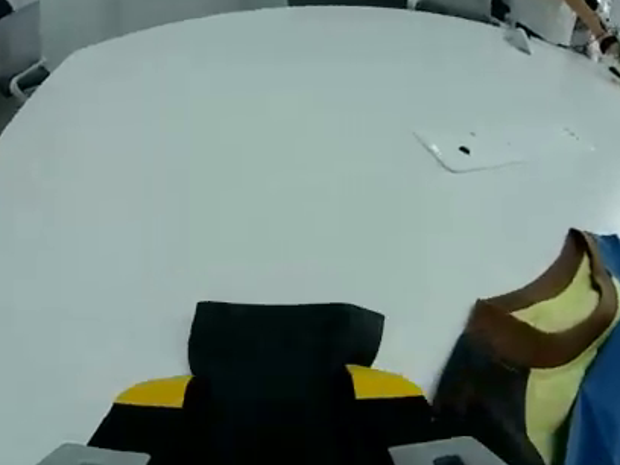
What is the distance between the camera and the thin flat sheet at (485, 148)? 24.4 centimeters
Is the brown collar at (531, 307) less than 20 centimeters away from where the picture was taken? Yes
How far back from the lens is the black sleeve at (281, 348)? 12.1 centimeters
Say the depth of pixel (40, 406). 9.6 centimeters
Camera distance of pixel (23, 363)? 10.7 centimeters
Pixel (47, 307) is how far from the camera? 13.1 centimeters
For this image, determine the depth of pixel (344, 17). 53.6 centimeters
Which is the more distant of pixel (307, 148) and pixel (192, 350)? Pixel (307, 148)
